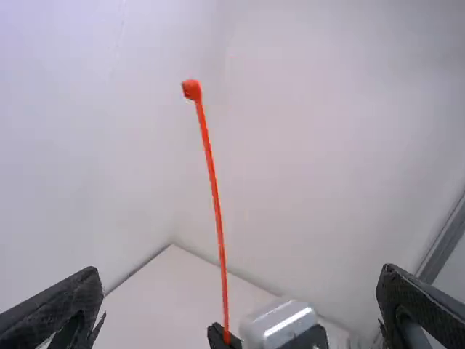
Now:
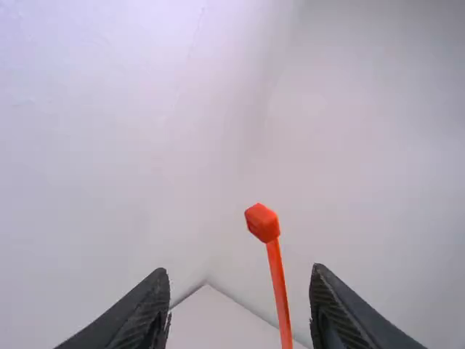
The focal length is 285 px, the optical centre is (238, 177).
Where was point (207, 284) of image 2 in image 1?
[173, 244]
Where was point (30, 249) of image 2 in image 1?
out of view
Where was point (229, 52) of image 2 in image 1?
out of view
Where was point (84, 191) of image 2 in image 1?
[18, 151]
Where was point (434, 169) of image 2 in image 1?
[387, 119]
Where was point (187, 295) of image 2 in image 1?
[153, 256]
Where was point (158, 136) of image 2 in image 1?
[102, 88]
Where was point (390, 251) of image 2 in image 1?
[346, 200]
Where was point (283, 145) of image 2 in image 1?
[242, 100]
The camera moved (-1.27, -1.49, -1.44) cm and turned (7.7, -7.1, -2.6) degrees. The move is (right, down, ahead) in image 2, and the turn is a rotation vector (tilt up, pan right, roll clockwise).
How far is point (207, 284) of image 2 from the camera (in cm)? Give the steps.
Same point in image 1: (173, 244)
Lens distortion: small
Corrected for the turn = (173, 244) rotated by (-7.7, 7.1, 2.6) degrees = (204, 282)
Shift in x = 204 - 207 = -3 px, too small to triangulate
Depth by eye: about 106.1 cm
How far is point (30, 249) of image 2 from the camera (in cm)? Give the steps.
Same point in image 1: out of view, so can't triangulate
Depth by eye: about 39.5 cm
